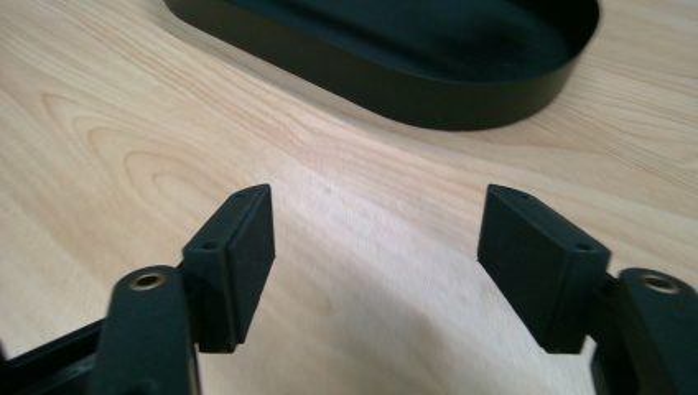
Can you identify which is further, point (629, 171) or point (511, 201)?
point (629, 171)

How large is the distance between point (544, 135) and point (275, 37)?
147 millimetres

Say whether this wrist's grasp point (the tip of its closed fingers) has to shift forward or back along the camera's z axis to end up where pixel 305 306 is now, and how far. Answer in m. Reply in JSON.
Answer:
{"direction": "forward", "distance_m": 0.019}

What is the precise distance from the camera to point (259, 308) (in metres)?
0.132

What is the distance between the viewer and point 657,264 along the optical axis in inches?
5.48

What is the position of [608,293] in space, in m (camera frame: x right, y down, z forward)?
(0.051, 0.019, 0.069)

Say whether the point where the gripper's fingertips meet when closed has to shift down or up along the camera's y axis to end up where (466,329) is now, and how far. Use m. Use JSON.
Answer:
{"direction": "down", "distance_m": 0.041}

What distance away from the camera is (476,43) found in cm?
21.7

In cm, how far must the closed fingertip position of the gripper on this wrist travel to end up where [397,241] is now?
3.7

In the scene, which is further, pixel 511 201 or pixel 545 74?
pixel 545 74

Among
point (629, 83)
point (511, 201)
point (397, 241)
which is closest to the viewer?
point (511, 201)

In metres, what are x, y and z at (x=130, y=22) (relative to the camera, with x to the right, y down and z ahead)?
(-0.143, -0.116, 0.234)

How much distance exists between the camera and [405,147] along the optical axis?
173 mm

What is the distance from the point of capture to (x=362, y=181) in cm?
16.2

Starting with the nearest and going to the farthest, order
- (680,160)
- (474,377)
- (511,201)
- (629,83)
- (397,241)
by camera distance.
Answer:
(511,201)
(474,377)
(397,241)
(680,160)
(629,83)

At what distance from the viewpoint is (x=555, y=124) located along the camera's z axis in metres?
0.181

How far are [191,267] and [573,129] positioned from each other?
187 mm

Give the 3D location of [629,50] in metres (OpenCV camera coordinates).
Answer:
(0.170, -0.089, 0.215)

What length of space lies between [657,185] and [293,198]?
0.163 m

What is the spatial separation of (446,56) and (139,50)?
18.7 centimetres

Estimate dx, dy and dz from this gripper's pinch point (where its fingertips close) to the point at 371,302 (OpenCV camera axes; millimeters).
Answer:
(0, 32, 20)

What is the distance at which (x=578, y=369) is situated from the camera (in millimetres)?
119

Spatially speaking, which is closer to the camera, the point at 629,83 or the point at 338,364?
the point at 338,364

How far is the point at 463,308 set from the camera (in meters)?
0.131

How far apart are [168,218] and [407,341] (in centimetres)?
11.0

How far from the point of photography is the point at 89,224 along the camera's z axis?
0.151 m

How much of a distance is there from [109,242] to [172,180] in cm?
3.6
